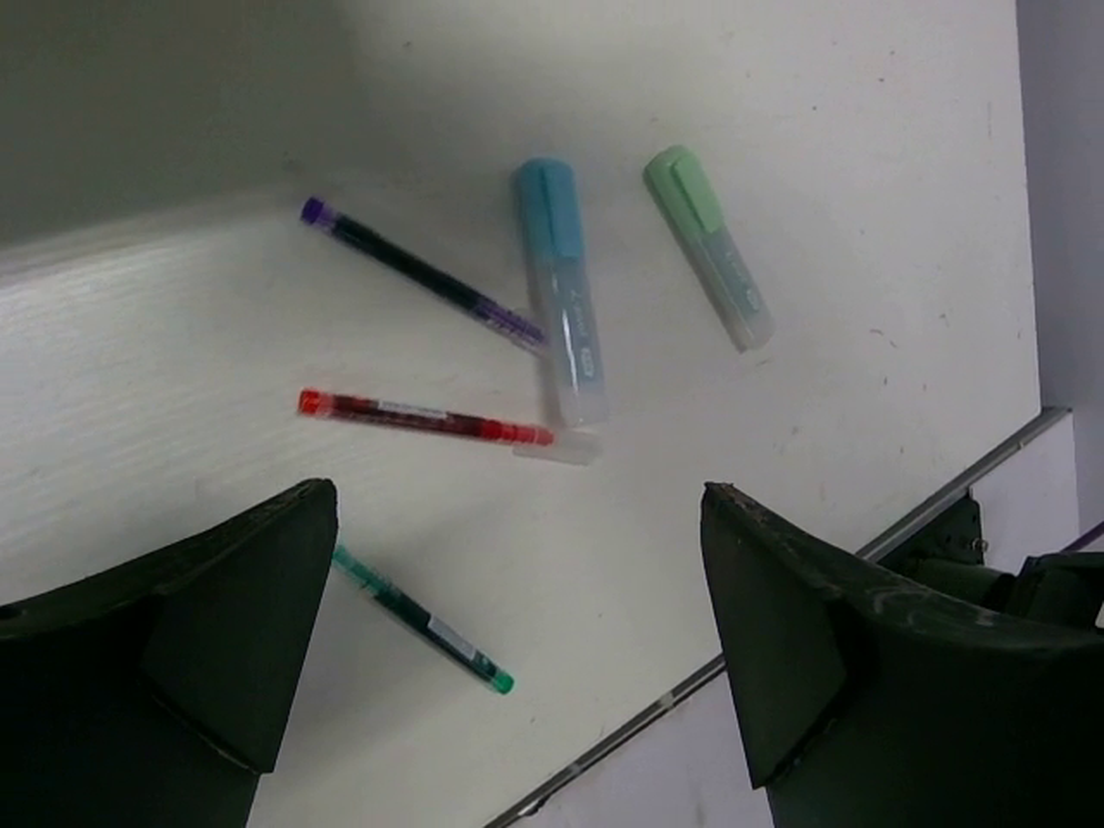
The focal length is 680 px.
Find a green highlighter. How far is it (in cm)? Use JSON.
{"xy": [677, 180], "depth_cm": 33.1}
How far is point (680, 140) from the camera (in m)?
0.345
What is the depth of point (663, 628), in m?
0.371
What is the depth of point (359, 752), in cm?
28.2
